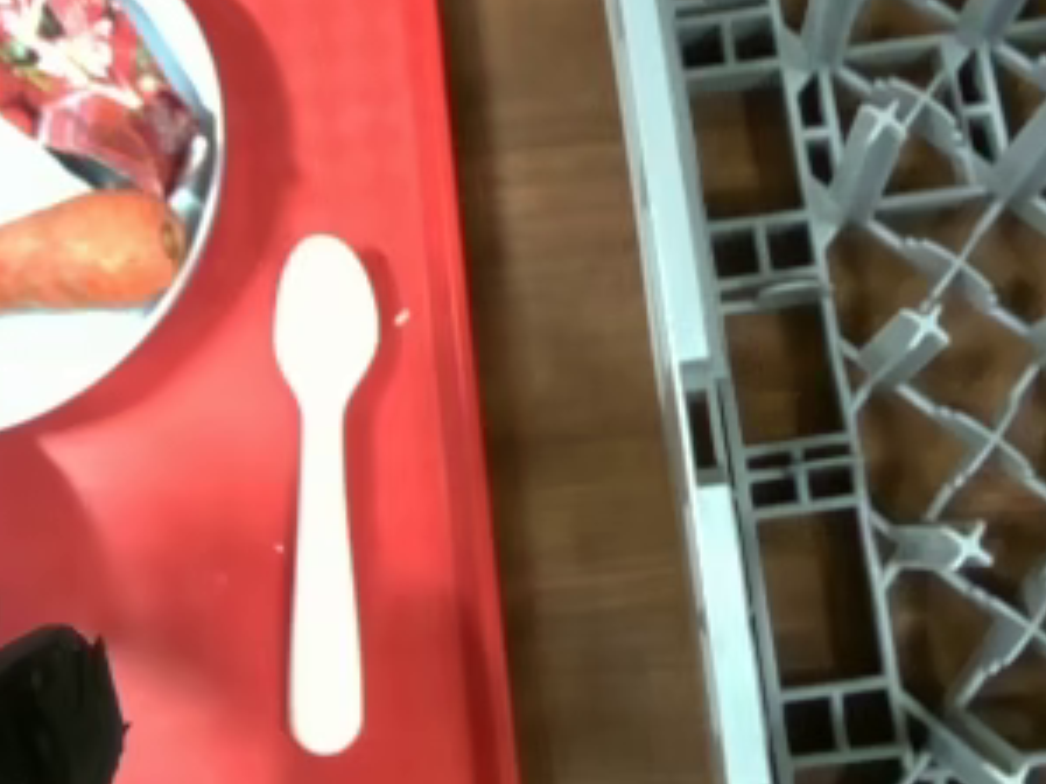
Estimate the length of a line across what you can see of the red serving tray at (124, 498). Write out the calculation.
True size ≈ 16.0 cm
Edge pixels: (7, 431), (473, 381)
Size in pixels = √((473 − 7)² + (431 − 381)²) = 469 px
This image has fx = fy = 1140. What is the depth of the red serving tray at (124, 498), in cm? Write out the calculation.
Depth = focal length × true size / size in pixels = 1140 × 16.0 / 469 = 38.9 cm
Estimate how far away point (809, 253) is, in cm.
36.4
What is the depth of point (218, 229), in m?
0.39
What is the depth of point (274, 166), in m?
0.39
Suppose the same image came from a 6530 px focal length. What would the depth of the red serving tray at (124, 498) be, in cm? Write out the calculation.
Depth = focal length × true size / size in pixels = 6530 × 16.0 / 469 = 222.8 cm
